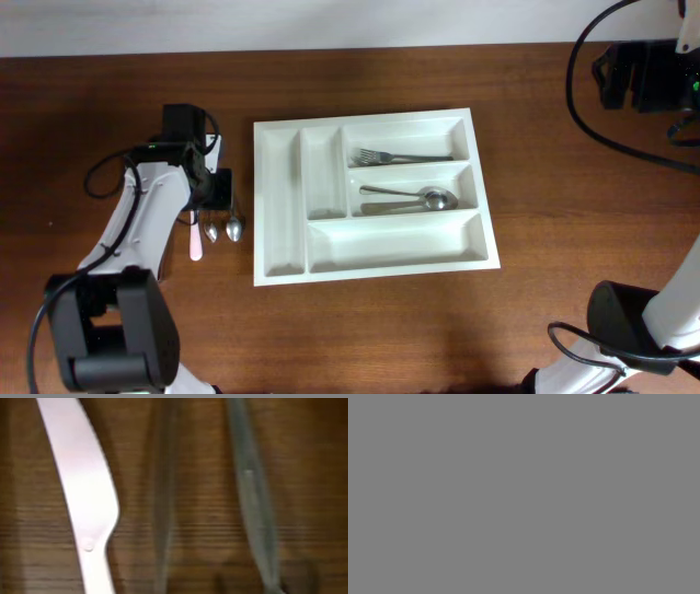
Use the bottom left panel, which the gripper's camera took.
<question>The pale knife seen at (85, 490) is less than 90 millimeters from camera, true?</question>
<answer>No</answer>
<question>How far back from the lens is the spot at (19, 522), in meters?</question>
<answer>0.181</answer>
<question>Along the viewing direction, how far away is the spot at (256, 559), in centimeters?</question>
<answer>16.7</answer>
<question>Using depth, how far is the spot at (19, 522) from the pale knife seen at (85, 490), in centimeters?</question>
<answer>3.5</answer>
